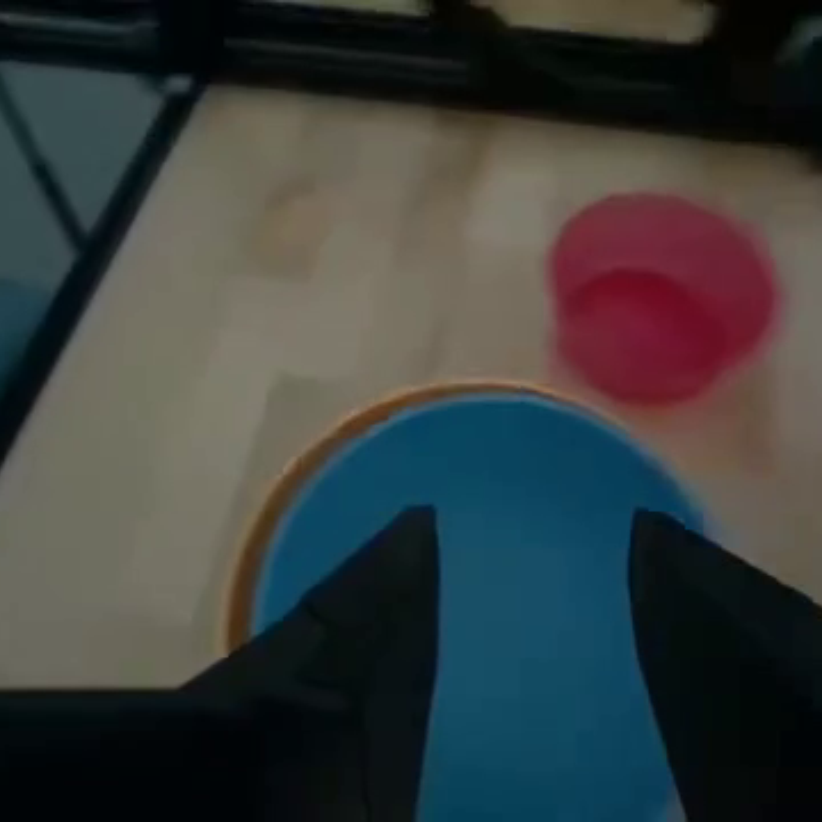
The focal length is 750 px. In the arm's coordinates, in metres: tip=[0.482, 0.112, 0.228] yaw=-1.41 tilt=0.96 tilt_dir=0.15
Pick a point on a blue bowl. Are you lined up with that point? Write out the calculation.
Blue bowl: pixel (494, 549)
Going straight down, the gripper lands at: (471, 778)
Offset right in the image ~ 0.008 m
Offset up in the image ~ 0.072 m
Image right, in the arm's axes = (cos(yaw), sin(yaw)) = (cos(-1.41), sin(-1.41)) = (0.160, -0.987)
Image up, in the arm's axes = (-sin(yaw), cos(yaw)) = (0.987, 0.160)
Move = offset right * image right + offset up * image up = 0.008 * (0.160, -0.987) + 0.072 * (0.987, 0.160) = (0.072, 0.004) m
Goal = tip + move = (0.482, 0.112) + (0.072, 0.004) = (0.554, 0.116) m
Length of the move = sqrt(0.072**2 + 0.004**2) = 0.072 m
Lined up (within 0.02 m)? 0.072 >= 0.02, so no
